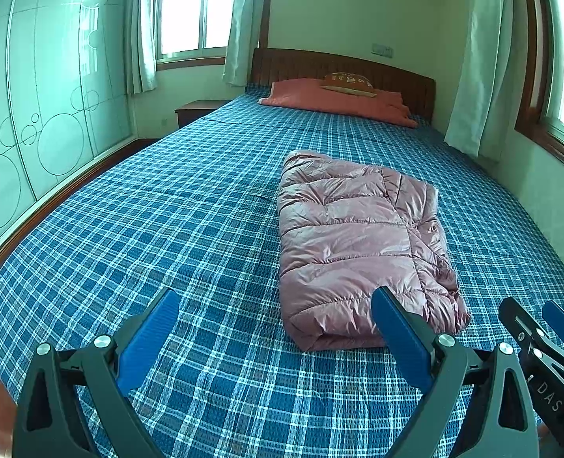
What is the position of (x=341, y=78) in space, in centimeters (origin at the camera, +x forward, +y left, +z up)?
(130.8, -38.7, 95.5)

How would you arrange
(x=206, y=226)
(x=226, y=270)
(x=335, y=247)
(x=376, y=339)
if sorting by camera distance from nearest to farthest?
(x=376, y=339), (x=335, y=247), (x=226, y=270), (x=206, y=226)

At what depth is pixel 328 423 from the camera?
0.603 feet

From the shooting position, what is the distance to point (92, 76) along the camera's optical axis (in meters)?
1.293

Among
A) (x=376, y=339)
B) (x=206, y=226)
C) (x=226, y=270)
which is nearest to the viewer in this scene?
(x=376, y=339)

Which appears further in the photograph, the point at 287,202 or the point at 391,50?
the point at 391,50

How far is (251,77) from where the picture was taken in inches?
64.63

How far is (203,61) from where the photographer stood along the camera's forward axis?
5.462ft

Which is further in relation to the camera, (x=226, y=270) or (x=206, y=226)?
(x=206, y=226)

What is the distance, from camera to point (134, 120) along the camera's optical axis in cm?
203.9

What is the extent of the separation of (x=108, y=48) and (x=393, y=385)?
274.0 cm

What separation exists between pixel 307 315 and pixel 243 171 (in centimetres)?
44.0

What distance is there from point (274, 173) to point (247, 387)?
47.8 centimetres

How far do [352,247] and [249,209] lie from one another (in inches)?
9.22

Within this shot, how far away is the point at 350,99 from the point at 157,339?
1.550 metres

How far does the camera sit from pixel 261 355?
0.815 feet

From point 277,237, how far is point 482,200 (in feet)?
2.336

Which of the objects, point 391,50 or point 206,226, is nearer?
point 206,226

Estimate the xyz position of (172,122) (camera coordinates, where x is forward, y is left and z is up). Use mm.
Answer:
(2029, 1062, 1028)

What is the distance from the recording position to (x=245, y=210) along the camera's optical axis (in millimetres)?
453

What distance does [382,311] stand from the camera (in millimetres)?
102

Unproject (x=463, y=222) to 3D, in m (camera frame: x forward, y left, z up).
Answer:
(0.491, -0.461, 0.014)

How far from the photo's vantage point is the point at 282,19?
4.560 feet
